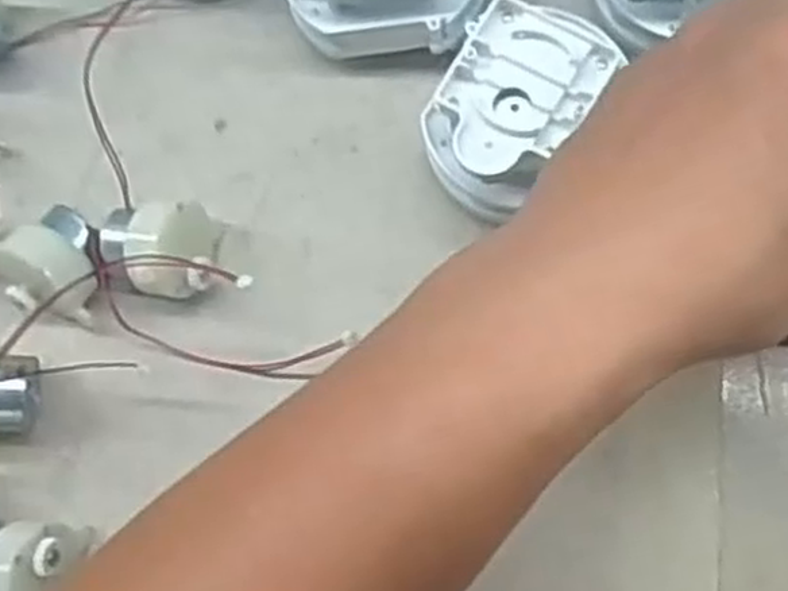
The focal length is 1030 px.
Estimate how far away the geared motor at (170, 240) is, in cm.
33.8
